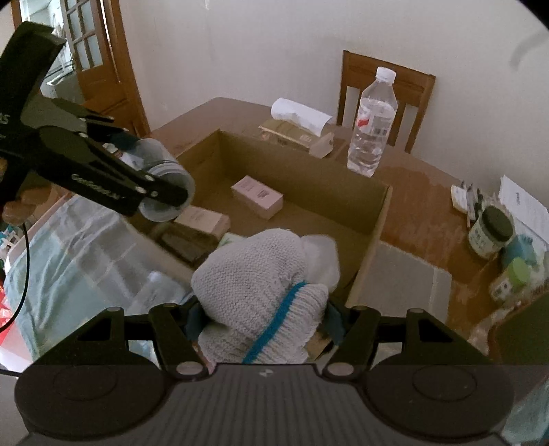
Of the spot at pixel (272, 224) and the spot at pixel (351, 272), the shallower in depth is the spot at pixel (351, 272).
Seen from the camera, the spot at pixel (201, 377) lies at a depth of 2.1 inches.
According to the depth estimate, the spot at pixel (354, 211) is 14.0 inches from the camera.
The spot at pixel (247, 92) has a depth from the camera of 49.4 inches.
